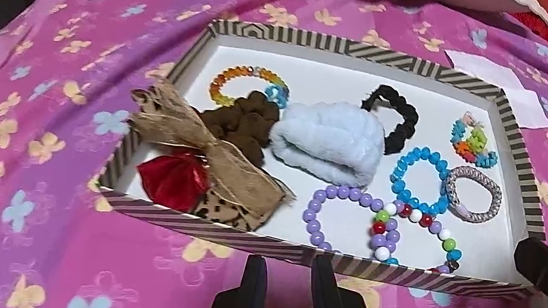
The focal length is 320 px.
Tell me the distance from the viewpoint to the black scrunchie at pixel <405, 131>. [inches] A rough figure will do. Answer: 11 inches
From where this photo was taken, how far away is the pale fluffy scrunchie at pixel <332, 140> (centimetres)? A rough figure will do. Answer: 23 centimetres
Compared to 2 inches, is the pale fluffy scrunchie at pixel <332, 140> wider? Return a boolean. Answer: True
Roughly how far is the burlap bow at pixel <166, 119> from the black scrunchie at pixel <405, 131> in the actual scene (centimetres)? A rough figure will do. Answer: 20 centimetres
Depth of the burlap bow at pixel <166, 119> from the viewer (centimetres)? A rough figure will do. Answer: 20 centimetres
